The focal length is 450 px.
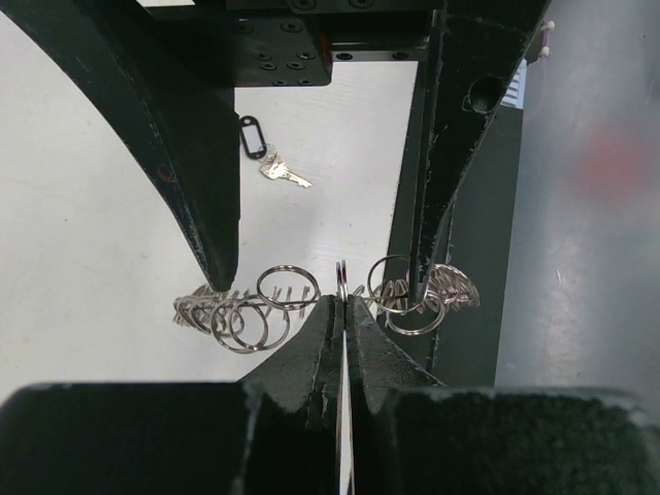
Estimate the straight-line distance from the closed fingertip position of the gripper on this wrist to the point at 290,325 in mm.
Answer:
267

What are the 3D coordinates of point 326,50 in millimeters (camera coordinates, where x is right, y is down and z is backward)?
(-1, -63, -143)

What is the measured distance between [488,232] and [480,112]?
380 millimetres

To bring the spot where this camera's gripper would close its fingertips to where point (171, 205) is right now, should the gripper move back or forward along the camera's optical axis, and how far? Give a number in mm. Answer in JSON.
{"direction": "back", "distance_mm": 21}

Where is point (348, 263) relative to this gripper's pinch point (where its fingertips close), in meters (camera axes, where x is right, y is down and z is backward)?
(0.012, -0.005, -0.274)

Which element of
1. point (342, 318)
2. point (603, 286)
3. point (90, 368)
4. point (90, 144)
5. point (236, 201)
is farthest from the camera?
point (603, 286)

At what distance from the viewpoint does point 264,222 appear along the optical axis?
42.2 centimetres

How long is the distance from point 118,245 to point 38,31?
33.5 cm

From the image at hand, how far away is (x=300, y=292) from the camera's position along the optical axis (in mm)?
416

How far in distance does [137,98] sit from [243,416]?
94 millimetres

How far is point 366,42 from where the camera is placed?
143 mm

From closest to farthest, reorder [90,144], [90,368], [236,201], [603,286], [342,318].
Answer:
[342,318]
[236,201]
[90,368]
[90,144]
[603,286]

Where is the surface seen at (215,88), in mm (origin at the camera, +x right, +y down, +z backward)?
(-36, -51, -144)

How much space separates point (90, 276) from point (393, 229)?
0.28m

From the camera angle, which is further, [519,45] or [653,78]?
[653,78]

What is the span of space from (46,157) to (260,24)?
0.38 metres

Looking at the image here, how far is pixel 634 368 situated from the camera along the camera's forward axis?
0.44 metres

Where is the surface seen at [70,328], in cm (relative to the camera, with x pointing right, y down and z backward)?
(-22.0, 6.9, -38.6)

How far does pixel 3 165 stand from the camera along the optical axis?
408 mm

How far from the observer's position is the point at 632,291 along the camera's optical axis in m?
0.46

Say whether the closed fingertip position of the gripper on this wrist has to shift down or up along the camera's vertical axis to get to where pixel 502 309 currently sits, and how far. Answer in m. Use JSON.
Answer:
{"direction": "down", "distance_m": 0.041}

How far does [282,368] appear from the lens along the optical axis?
0.279 feet

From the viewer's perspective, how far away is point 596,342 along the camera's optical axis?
1.439ft

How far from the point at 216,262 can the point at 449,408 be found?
123mm

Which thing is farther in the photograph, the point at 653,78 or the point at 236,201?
the point at 653,78

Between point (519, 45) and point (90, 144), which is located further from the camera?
point (90, 144)

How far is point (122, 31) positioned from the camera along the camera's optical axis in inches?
3.85
